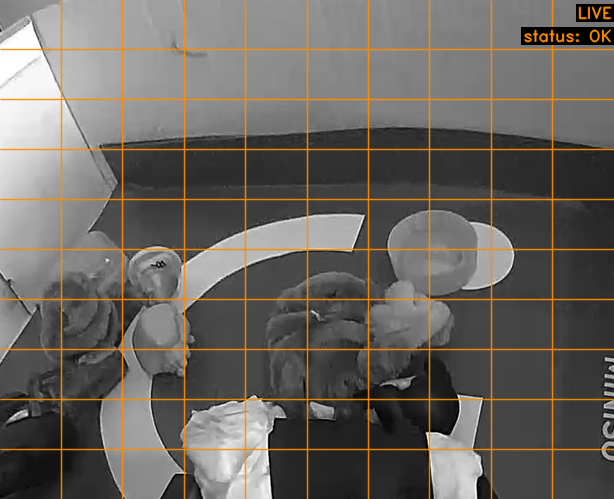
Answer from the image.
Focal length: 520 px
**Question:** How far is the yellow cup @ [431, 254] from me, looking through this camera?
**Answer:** 17.1 centimetres

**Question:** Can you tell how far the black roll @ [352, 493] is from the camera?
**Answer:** 9.8 centimetres

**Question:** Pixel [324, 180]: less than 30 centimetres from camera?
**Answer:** yes

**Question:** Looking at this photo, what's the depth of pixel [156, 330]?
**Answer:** 16.0 centimetres

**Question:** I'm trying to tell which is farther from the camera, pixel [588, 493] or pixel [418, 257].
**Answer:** pixel [418, 257]

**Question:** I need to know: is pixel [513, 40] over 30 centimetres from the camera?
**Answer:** no

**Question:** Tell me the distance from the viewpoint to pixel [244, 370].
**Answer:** 16.4 centimetres

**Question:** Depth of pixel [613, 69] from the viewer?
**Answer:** 14.4 centimetres

